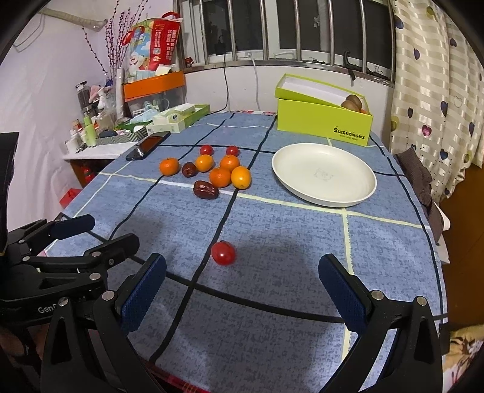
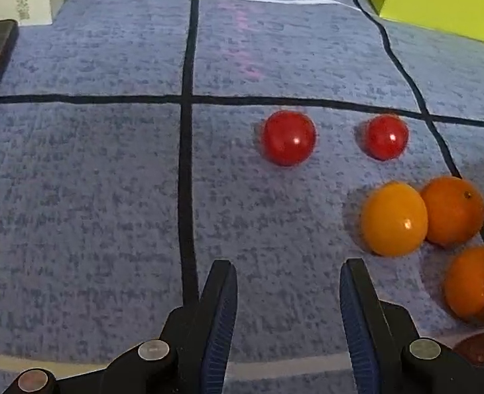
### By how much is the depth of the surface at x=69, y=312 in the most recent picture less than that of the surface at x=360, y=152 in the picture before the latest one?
237mm

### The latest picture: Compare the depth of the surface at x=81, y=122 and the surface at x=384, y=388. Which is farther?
the surface at x=81, y=122

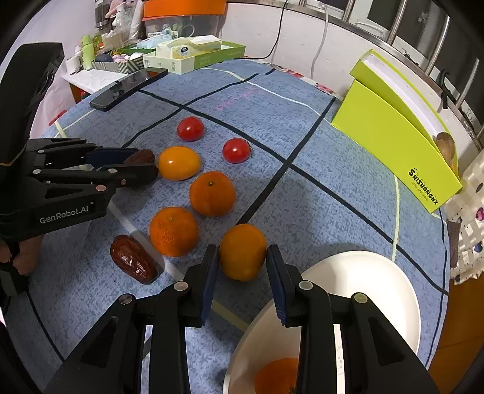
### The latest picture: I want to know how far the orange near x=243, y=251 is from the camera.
113mm

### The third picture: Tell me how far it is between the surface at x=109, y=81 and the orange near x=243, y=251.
490mm

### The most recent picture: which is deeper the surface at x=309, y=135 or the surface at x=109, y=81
the surface at x=109, y=81

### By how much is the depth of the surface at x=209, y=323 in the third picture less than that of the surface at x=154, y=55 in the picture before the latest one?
153mm

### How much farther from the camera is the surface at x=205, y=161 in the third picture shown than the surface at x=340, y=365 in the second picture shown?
31mm

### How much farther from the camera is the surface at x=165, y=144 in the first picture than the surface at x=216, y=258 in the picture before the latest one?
304mm

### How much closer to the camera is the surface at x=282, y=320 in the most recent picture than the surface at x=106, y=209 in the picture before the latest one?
116mm

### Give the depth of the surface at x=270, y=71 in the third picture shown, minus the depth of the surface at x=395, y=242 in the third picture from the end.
163mm

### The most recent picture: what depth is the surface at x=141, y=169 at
138mm

